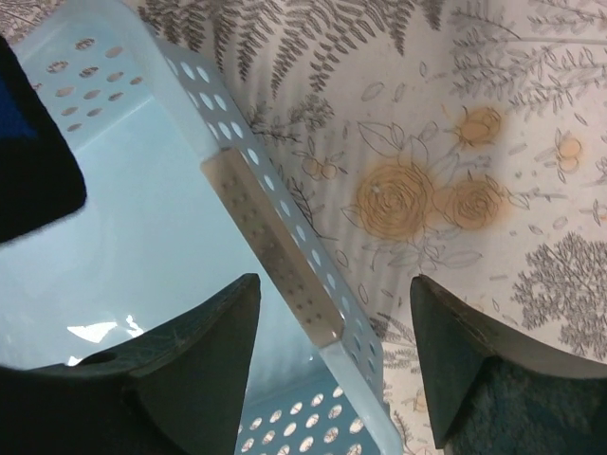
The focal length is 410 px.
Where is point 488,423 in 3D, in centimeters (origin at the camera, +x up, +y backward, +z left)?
(-3.5, -7.0, -3.3)

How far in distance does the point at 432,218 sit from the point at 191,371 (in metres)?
0.162

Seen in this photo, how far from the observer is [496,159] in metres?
0.197

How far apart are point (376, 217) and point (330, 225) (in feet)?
0.084

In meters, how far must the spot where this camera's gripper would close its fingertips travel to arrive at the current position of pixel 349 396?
0.045

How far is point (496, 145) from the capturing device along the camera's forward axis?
0.195 m

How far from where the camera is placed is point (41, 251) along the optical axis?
0.897ft

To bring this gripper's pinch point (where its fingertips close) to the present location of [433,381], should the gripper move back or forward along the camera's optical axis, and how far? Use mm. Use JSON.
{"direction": "back", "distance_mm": 38}

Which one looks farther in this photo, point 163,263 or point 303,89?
point 163,263

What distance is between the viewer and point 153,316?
26.8 centimetres

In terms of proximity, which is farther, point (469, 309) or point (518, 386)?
point (469, 309)

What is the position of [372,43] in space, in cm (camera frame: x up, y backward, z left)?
(8.9, -19.5, -3.3)

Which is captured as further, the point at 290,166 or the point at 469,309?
the point at 290,166

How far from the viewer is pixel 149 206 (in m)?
0.246

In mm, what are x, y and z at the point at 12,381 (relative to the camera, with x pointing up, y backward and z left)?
(-16, -43, 29)

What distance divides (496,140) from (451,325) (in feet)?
0.445

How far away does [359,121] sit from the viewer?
207 millimetres

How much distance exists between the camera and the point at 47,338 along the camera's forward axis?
0.295 meters

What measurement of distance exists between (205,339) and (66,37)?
12.0 cm

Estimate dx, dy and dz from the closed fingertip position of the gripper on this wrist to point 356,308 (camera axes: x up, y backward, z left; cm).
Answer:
(-2.5, -7.8, -1.8)

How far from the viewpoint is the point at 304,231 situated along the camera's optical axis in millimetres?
216

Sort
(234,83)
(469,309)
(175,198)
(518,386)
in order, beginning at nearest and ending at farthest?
1. (518,386)
2. (469,309)
3. (234,83)
4. (175,198)

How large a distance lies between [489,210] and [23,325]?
31.3 centimetres

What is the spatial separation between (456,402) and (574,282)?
160mm

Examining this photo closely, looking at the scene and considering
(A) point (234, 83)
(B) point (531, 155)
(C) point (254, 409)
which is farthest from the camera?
(C) point (254, 409)

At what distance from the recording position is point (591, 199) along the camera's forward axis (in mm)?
192

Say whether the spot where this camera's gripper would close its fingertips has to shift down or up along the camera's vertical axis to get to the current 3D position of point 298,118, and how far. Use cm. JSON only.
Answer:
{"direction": "up", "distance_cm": 7.6}
